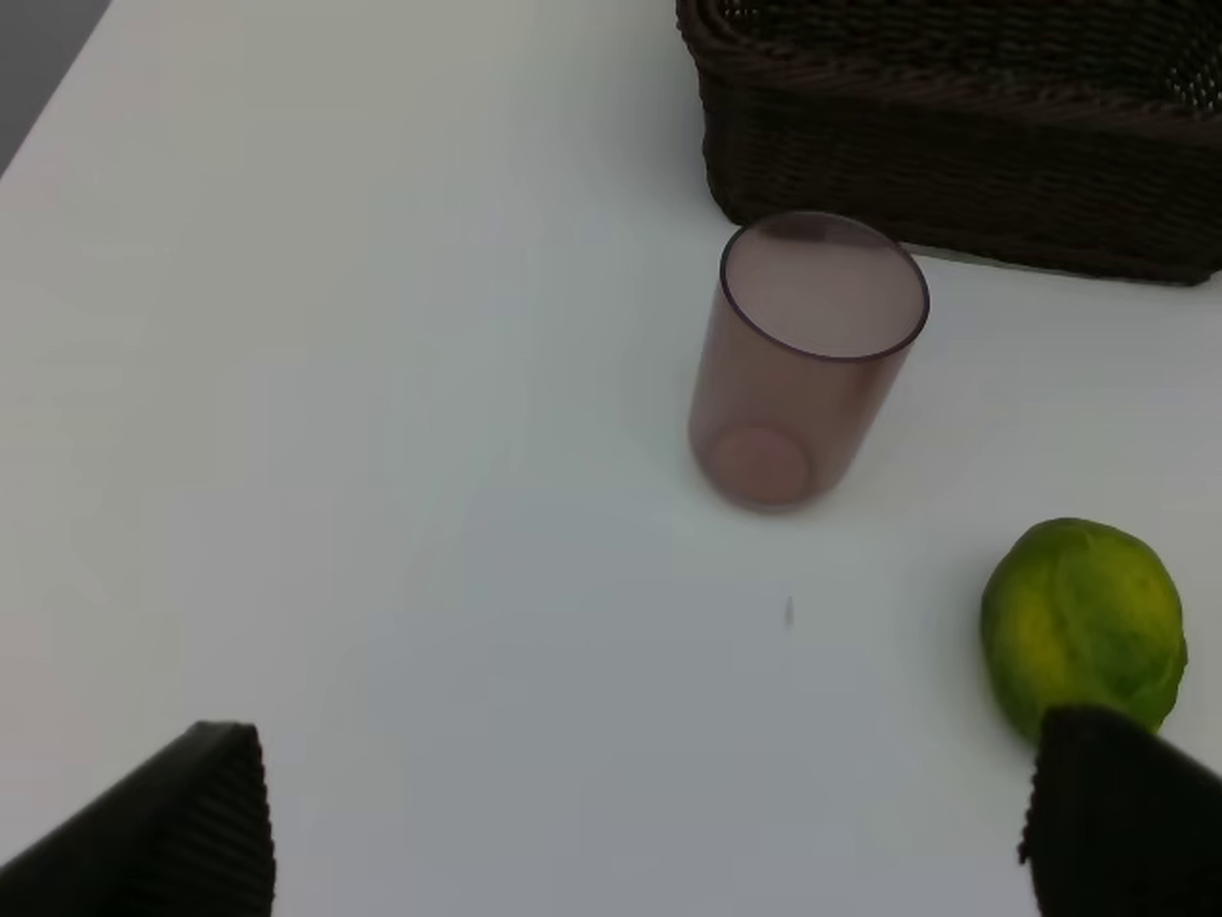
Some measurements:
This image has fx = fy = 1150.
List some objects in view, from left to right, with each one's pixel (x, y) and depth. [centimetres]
translucent pink cup: [814, 319], 40.9 cm
dark brown wicker basket: [1083, 136], 45.6 cm
green round fruit: [1087, 612], 36.2 cm

